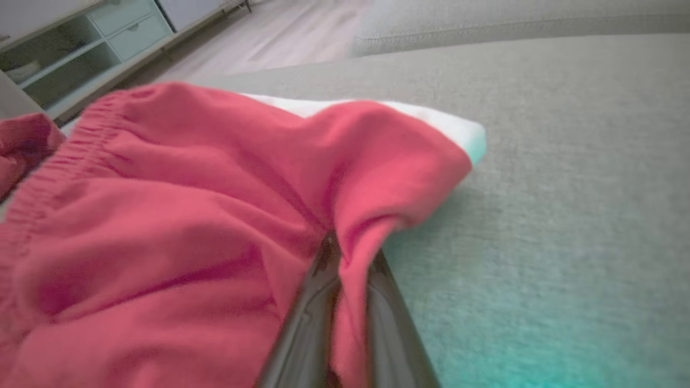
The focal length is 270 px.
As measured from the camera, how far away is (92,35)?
1.46 meters

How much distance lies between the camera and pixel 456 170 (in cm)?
8.4

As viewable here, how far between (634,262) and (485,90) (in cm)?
11.4

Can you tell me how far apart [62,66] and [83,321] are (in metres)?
2.28

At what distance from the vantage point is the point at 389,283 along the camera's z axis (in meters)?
0.07

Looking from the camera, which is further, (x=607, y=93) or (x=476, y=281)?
(x=607, y=93)

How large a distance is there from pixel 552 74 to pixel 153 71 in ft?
8.37

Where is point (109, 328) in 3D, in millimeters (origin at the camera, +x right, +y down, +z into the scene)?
(-58, 27, 62)

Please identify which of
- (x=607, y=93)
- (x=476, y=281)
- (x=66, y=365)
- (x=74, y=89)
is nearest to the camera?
(x=66, y=365)

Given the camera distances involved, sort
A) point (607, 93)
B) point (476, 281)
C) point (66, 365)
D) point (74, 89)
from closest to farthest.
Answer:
point (66, 365)
point (476, 281)
point (607, 93)
point (74, 89)

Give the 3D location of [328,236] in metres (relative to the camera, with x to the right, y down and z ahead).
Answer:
(-0.006, 0.007, 0.093)

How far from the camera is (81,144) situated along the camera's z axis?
0.09m

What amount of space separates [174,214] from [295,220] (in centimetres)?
3.7

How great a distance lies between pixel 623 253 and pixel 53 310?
166 millimetres

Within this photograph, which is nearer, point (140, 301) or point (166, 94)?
point (140, 301)

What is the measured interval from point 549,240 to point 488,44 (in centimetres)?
19.3

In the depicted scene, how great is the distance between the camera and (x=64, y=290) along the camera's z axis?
6.7 centimetres

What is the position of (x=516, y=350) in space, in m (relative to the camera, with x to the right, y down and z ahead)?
(0.047, 0.037, 0.072)

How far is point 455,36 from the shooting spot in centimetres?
35.0

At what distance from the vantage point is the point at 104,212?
72 mm

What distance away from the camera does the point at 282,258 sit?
3.19 inches

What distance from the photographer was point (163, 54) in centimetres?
197.3
